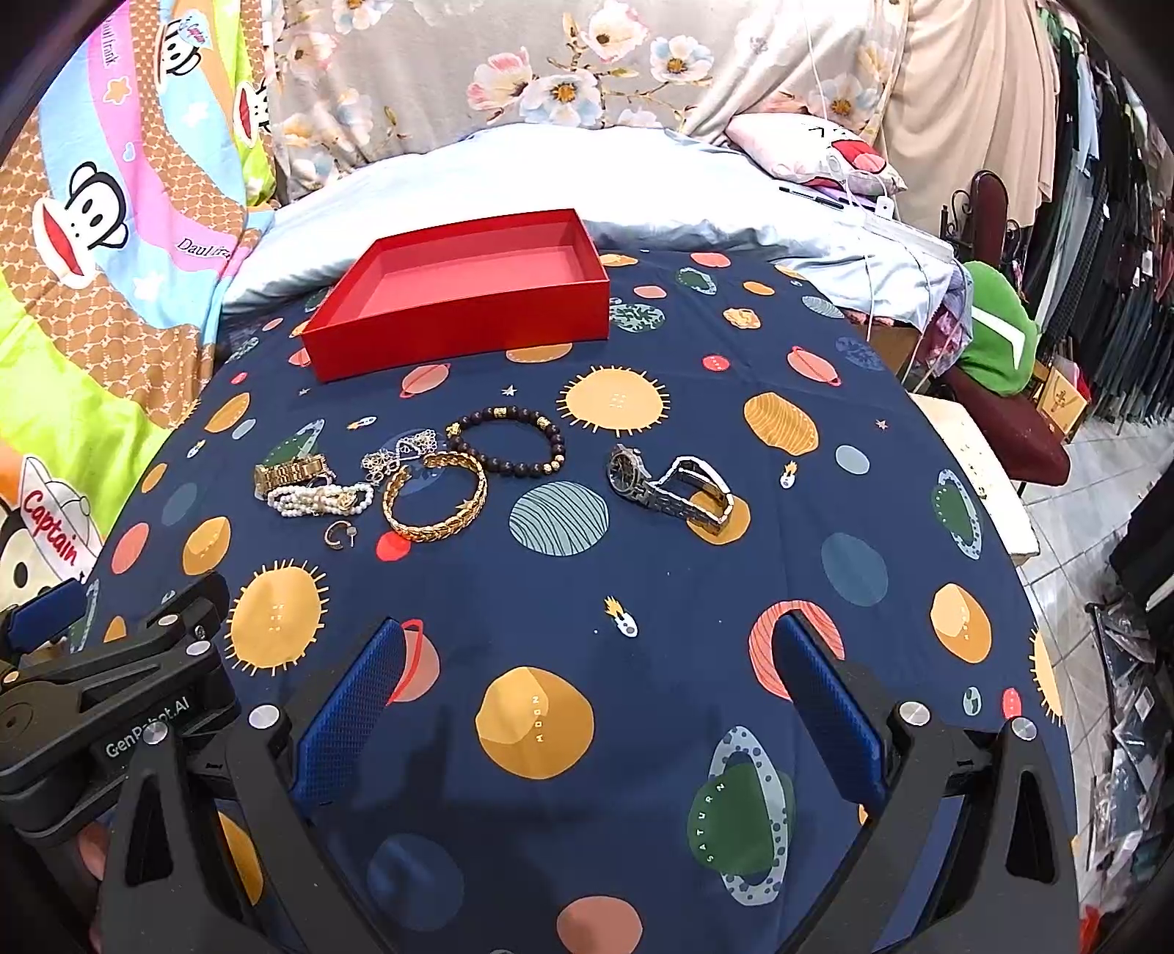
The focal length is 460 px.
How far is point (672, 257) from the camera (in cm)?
46.7
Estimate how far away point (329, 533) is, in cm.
22.4
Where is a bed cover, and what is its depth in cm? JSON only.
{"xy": [478, 829], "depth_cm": 13.2}
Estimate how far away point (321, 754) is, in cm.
6.3
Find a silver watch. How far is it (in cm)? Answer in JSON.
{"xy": [629, 478], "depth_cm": 23.3}
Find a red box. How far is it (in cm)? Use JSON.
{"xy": [417, 323], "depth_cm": 30.0}
